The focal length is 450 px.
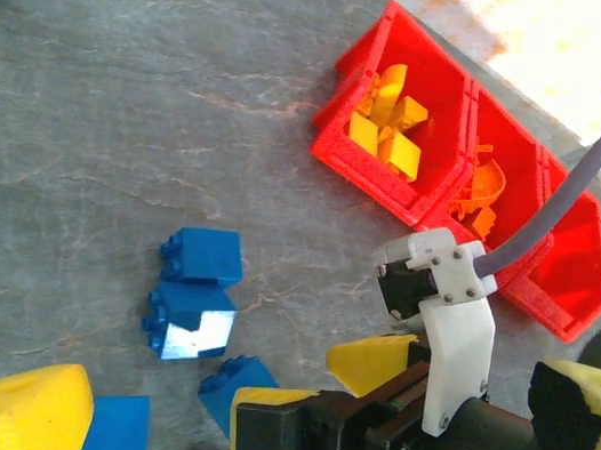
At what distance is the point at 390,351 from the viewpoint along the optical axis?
0.258 m

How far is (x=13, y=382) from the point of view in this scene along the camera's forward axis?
8.5 centimetres

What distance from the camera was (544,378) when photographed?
0.282ft

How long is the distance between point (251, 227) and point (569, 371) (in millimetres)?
270

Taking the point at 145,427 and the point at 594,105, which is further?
the point at 594,105

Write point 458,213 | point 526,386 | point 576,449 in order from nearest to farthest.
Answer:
point 576,449
point 458,213
point 526,386

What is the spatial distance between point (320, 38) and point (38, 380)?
0.456 meters

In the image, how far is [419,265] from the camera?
0.579 ft

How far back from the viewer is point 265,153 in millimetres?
371

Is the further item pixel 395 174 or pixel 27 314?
pixel 395 174

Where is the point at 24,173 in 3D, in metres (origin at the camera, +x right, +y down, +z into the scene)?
(-0.160, -0.030, 0.259)

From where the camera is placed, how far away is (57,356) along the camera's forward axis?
0.776 feet

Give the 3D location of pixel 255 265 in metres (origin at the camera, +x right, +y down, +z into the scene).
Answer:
(-0.033, 0.029, 0.327)

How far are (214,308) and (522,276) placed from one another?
324 mm

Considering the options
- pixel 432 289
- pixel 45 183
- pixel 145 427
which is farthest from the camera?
pixel 45 183

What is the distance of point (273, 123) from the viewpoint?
0.388m

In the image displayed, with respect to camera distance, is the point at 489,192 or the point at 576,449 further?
the point at 489,192

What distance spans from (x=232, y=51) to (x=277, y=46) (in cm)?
5.5

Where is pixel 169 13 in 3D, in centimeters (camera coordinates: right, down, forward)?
(-10.8, -17.4, 36.5)

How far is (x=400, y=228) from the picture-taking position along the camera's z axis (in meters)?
0.434

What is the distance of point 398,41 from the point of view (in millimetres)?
442

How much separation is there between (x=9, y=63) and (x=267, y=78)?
20.1 cm

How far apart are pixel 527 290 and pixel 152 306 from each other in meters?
0.369
